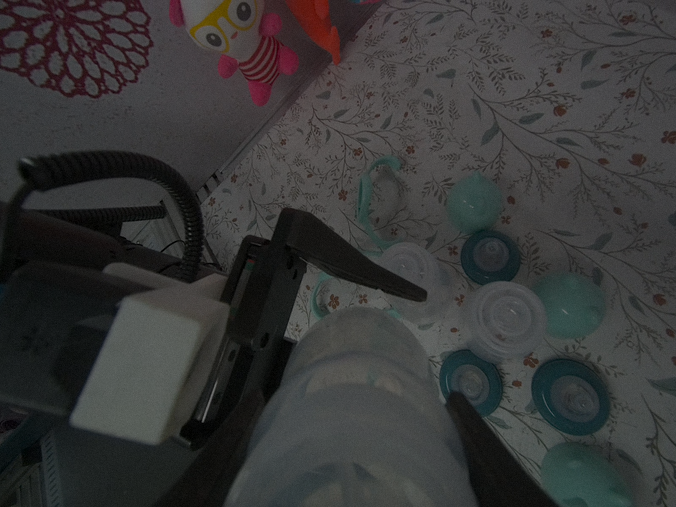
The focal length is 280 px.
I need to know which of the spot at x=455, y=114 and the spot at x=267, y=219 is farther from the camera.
the spot at x=267, y=219
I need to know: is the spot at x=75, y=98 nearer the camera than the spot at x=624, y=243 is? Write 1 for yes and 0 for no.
0
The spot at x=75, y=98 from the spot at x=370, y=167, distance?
about 0.480 m
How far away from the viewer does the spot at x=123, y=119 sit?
about 0.524 m
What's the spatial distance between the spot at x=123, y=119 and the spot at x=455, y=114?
about 0.570 m
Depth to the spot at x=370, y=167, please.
about 0.424 m
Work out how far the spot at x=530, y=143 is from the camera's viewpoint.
about 0.368 m
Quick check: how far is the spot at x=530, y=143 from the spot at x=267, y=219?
about 0.426 m
